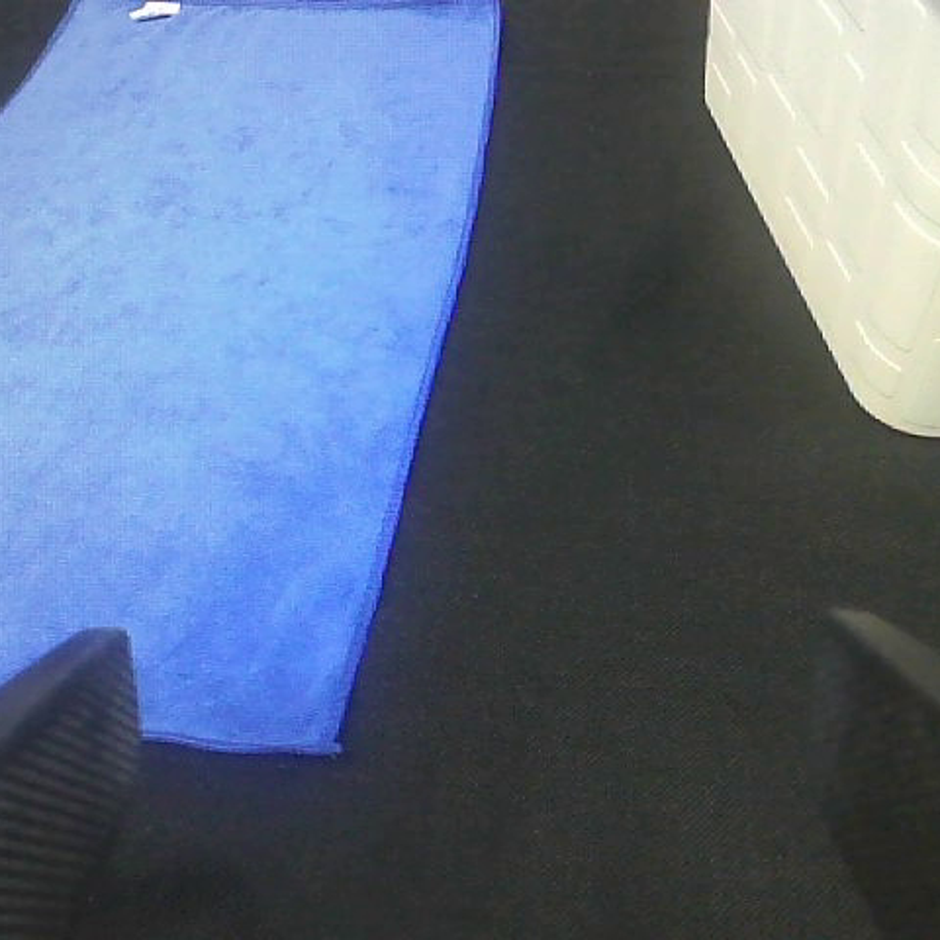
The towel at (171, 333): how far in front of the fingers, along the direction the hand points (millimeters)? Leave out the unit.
405
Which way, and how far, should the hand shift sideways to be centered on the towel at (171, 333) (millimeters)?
left by 145
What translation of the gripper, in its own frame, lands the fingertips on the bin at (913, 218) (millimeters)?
right by 180, up by 15, forward by 282
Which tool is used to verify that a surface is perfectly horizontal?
A spirit level
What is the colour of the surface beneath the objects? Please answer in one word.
Black
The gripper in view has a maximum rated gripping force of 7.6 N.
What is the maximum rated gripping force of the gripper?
The maximum rated gripping force of the gripper is 7.6 N.
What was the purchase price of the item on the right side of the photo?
The purchase price cannot be determined from the photo.
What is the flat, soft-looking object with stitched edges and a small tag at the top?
It is a cloth towel.
